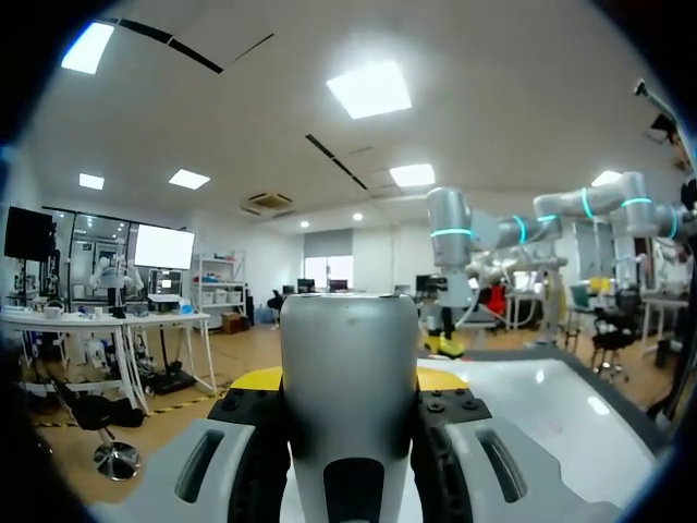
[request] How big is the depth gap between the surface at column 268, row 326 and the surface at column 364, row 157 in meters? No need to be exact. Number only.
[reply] 2.0
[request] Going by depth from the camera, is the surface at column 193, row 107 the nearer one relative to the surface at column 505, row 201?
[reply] yes
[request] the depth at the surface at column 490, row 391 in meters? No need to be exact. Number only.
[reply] 0.4
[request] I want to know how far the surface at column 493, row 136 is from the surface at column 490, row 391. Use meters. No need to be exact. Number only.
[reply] 2.8
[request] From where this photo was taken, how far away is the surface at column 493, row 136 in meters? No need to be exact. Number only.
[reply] 2.0
